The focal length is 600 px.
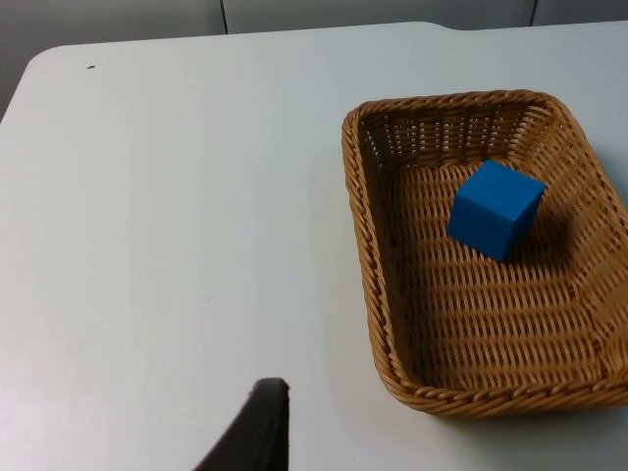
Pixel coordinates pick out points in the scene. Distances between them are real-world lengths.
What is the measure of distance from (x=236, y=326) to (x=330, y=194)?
6.43 inches

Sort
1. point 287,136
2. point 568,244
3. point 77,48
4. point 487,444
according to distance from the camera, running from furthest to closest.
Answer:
point 77,48 → point 287,136 → point 568,244 → point 487,444

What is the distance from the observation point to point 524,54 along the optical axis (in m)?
0.702

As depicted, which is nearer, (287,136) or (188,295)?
(188,295)

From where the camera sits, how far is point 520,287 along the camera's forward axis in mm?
478

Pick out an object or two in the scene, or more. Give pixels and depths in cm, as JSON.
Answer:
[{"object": "blue cube", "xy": [496, 208], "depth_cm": 45.9}, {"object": "basket", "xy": [368, 266], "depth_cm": 42.8}]

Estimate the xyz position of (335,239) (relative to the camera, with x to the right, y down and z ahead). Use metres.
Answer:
(0.015, -0.006, 0.530)

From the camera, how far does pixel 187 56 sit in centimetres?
73.2

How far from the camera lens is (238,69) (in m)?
0.710

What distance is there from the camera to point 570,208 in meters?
0.496

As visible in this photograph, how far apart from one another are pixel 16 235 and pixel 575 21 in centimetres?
73.0

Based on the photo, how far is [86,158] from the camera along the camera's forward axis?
0.616 meters

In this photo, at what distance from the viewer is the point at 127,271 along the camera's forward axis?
20.35 inches

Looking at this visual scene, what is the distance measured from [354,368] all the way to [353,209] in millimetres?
121

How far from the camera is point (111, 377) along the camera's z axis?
452 millimetres

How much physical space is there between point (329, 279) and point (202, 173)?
184 millimetres

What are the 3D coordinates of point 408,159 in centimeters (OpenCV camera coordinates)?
(8.6, -8.3, 57.2)

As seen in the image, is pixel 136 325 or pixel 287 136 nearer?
pixel 136 325
